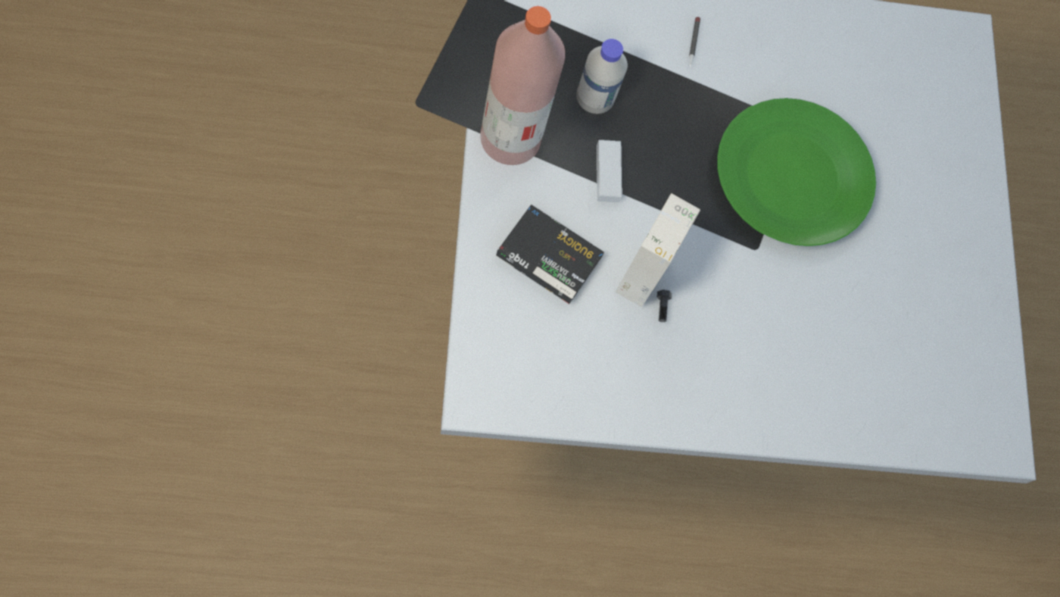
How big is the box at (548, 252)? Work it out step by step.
Real size ≈ 12.4 cm
Opposite edges: (512, 229), (587, 278)
Apparent size = √((587 - 512)² + (278 - 229)²) = 90 px
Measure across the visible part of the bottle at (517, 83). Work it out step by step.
Real size ≈ 8.4 cm
Opposite edges: (490, 78), (555, 91)
Apparent size = √((555 - 490)² + (91 - 78)²) = 66 px
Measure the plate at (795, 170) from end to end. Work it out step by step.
Real size ≈ 23.9 cm
Opposite edges: (727, 128), (866, 215)
Apparent size = √((866 - 727)² + (215 - 128)²) = 164 px
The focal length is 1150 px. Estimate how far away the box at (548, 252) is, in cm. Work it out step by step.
Distance from the camera = focal length · real size / apparent size = 1150 · 12.4 / 90 = 158.4 cm
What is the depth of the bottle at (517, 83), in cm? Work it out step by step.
Distance from the camera = focal length · real size / apparent size = 1150 · 8.4 / 66 = 146.4 cm
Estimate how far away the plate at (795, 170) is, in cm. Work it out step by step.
Distance from the camera = focal length · real size / apparent size = 1150 · 23.9 / 164 = 167.6 cm
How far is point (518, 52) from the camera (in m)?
1.412
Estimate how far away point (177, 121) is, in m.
2.585
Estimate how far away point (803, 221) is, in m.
1.673
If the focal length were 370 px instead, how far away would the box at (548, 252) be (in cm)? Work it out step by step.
Distance from the camera = focal length · real size / apparent size = 370 · 12.4 / 90 = 51.0 cm
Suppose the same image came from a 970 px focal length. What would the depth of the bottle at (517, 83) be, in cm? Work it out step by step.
Distance from the camera = focal length · real size / apparent size = 970 · 8.4 / 66 = 123.5 cm
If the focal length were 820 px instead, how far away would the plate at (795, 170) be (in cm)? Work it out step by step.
Distance from the camera = focal length · real size / apparent size = 820 · 23.9 / 164 = 119.5 cm
